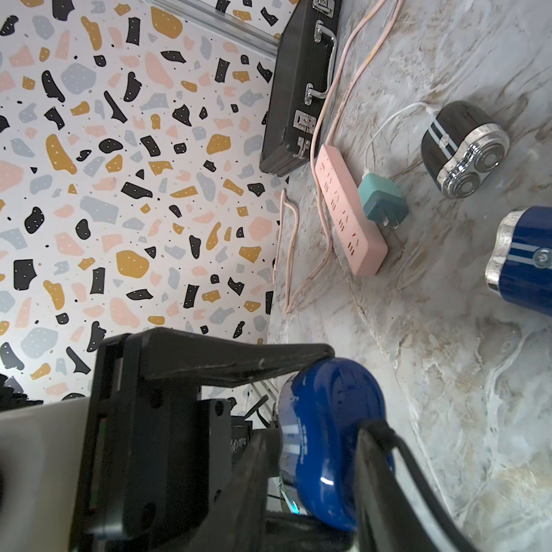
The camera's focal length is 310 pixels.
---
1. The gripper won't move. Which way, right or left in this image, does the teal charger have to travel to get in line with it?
Left
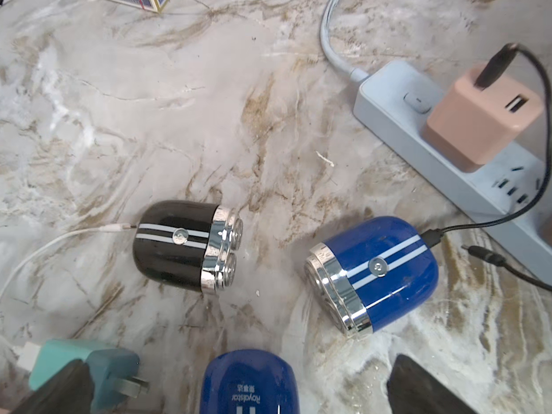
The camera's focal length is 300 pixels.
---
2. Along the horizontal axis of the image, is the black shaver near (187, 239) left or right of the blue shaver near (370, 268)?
Left
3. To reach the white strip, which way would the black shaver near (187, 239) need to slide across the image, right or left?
Right
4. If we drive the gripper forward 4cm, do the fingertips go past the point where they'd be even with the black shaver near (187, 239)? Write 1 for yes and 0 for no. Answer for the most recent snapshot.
0
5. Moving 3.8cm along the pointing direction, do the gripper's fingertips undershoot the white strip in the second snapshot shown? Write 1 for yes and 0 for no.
1
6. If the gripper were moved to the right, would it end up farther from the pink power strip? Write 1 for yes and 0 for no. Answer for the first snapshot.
0
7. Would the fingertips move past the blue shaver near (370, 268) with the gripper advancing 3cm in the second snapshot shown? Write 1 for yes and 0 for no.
0
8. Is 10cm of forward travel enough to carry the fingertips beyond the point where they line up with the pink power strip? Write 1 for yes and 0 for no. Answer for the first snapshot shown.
0
